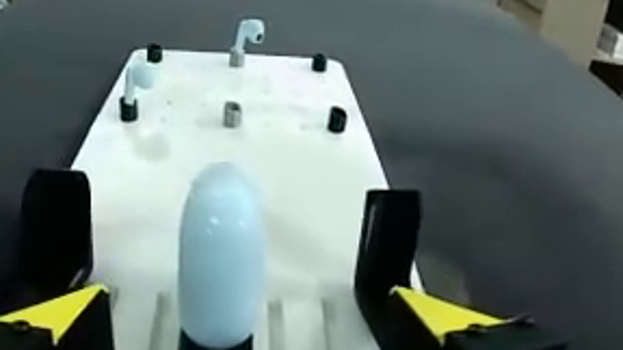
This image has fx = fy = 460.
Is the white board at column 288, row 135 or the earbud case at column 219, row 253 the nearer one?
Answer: The earbud case.
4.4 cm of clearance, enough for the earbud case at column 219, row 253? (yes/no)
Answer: Yes.
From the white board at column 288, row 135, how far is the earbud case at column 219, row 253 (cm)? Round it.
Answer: 15 cm.
